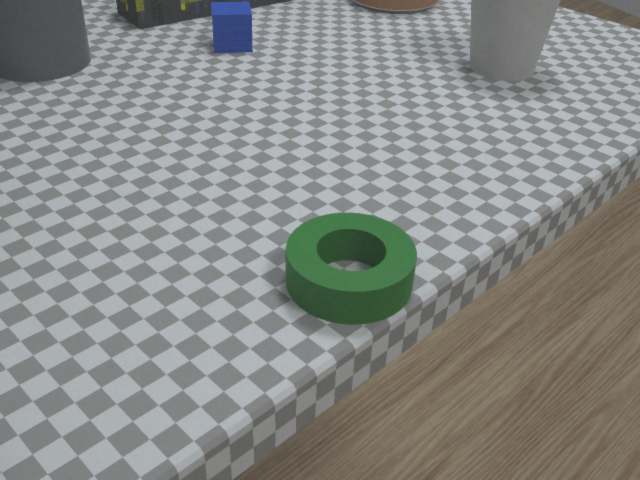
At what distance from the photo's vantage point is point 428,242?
1.197ft

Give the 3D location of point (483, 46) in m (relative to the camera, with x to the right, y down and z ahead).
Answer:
(0.120, -0.142, 0.524)

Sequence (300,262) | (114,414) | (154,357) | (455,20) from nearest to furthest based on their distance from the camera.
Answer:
(114,414)
(154,357)
(300,262)
(455,20)

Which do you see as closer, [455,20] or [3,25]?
[3,25]

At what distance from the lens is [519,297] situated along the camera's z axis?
5.353 feet

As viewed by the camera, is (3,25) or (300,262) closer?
(300,262)

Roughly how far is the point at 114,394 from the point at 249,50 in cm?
35.2

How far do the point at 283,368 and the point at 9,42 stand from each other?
335mm

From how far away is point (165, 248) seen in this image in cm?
35.4

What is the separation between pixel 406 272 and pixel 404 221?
70mm

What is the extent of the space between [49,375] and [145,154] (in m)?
0.178

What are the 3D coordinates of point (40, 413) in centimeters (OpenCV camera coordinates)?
(-10.5, 6.5, 26.9)

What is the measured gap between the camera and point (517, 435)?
131.5 centimetres

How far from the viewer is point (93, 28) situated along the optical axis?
23.35 inches

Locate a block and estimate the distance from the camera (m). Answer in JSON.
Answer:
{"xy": [232, 27], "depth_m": 0.548}

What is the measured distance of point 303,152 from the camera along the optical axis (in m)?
0.436

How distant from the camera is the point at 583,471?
1.256 m

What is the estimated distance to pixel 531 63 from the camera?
0.528 meters
